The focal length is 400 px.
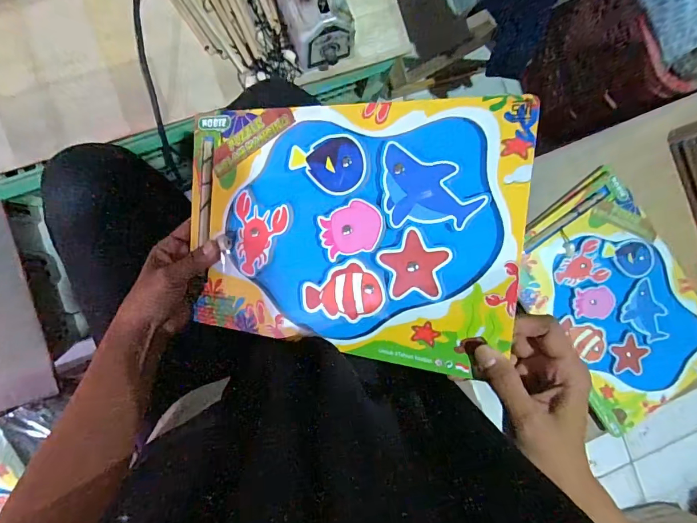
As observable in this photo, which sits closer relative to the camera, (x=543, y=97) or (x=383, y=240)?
(x=383, y=240)

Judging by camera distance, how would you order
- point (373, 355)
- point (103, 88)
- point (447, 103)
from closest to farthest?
point (447, 103), point (373, 355), point (103, 88)

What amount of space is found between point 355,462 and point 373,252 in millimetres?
166

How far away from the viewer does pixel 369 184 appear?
0.322 meters

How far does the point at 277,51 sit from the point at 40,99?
304mm

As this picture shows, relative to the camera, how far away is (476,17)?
57.8 cm

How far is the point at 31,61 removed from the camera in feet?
1.611

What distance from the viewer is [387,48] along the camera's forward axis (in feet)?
1.757

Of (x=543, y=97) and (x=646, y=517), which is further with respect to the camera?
(x=646, y=517)

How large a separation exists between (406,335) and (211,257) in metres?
0.194

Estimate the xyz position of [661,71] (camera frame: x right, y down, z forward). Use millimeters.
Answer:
(474, -288, 599)

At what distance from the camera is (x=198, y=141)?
1.271ft

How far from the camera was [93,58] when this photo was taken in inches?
19.56

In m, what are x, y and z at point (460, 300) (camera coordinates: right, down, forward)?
(0.084, 0.029, 0.299)

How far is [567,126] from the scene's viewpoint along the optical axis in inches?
31.92

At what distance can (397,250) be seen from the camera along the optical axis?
0.315 metres

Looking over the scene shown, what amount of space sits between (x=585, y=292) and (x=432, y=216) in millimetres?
348

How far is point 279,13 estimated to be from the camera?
515 millimetres

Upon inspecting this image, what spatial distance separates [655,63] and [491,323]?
58.2cm

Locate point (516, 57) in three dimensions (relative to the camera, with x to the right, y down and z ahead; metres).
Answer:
(0.368, -0.446, 0.867)

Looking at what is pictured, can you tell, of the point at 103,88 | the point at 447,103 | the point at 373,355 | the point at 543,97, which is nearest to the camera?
the point at 447,103

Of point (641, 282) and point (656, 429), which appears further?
point (656, 429)

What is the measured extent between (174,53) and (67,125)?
6.59 inches
